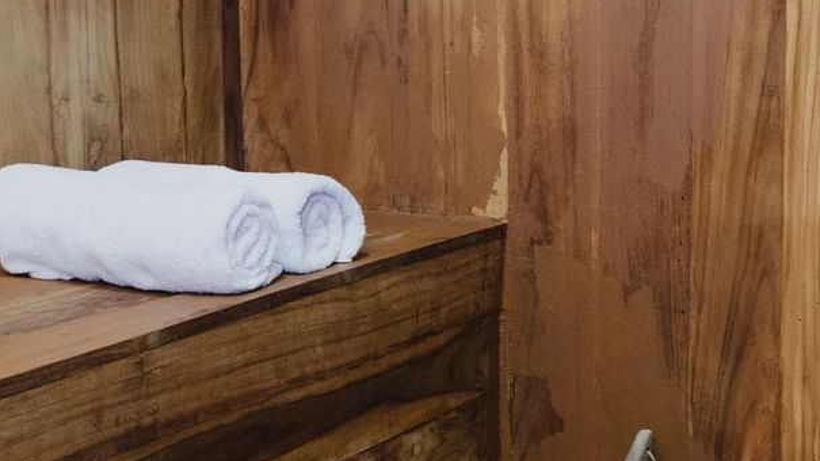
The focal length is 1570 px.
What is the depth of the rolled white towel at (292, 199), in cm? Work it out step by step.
Edge pixels: (107, 173), (351, 193)
Actual size ≈ 28.7 cm
Apparent size = √((351 - 107)² + (193 - 173)²) = 245 px
Distance from the camera = focal length · actual size / apparent size = 1570 · 28.7 / 245 = 183.9 cm
